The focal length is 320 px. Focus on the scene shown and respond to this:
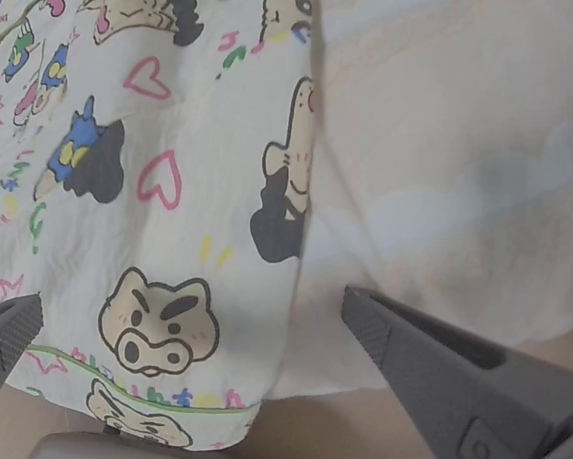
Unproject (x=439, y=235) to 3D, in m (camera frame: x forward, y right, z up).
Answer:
(0.098, 0.045, -0.003)

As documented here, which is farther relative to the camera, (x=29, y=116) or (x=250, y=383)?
(x=29, y=116)

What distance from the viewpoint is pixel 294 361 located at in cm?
11.1

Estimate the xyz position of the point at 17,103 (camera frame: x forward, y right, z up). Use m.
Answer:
(0.154, -0.177, 0.076)

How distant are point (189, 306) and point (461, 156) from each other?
0.099m

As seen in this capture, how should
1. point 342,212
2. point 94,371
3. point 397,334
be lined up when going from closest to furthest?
point 397,334 → point 342,212 → point 94,371

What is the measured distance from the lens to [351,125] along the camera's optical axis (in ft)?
0.340

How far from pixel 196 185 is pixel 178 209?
1.1 cm

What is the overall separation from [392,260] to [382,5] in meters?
0.089

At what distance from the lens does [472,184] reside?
9.5 cm

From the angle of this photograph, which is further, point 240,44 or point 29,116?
point 29,116

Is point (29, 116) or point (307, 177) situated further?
point (29, 116)

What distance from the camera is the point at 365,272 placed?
102 mm

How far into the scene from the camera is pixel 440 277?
0.324 ft

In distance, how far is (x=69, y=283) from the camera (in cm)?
12.0

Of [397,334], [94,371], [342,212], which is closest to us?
[397,334]

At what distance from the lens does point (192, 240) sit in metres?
0.111

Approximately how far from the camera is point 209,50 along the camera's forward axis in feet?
0.365

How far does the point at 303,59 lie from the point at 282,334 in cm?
9.1

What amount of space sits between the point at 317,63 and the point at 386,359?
0.097 m

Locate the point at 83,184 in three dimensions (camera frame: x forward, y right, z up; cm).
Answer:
(11.4, -8.2, 1.5)

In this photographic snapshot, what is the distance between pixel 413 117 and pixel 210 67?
0.075 m

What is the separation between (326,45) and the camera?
0.361 feet
